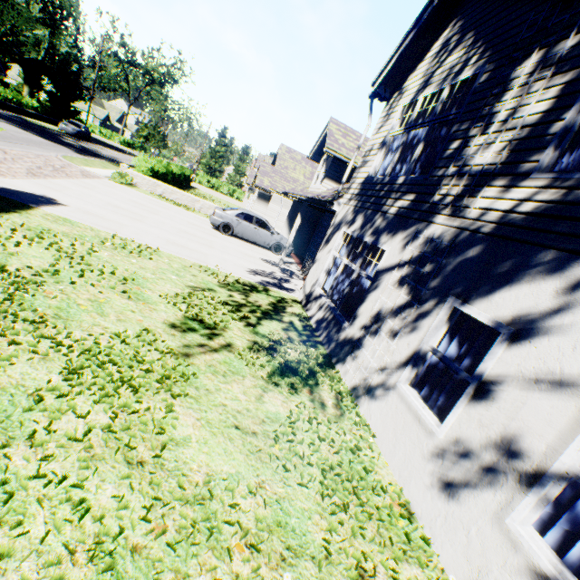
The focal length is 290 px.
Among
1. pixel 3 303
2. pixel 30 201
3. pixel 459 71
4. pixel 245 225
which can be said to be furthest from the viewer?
pixel 245 225

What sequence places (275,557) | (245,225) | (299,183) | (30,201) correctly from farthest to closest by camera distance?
(299,183) > (245,225) > (30,201) > (275,557)

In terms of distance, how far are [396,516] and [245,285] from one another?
7.03 metres

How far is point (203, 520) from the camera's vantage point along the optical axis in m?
2.61

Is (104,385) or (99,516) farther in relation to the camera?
(104,385)

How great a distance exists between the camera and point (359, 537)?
10.1 ft

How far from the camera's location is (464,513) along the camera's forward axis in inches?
123

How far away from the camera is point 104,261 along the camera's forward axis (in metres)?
6.69

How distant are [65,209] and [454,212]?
10.4 m

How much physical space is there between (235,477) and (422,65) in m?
9.61

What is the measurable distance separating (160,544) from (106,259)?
244 inches

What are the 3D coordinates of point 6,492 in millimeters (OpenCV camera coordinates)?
(-2172, 1554, 2225)

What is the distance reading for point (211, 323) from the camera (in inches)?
239

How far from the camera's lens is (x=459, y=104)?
600 centimetres

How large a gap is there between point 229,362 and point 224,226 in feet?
38.7

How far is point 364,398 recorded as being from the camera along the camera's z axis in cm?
525

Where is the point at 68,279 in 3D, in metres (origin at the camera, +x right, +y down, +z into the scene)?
(-4.09, -0.19, 5.36)

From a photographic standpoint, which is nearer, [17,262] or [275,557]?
[275,557]

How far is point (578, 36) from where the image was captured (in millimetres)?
3684

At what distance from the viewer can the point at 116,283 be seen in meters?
5.89

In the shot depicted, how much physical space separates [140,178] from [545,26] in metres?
19.8

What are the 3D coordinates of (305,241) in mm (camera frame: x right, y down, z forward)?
(1088, -3325, 19891)

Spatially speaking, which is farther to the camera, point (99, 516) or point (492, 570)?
point (492, 570)
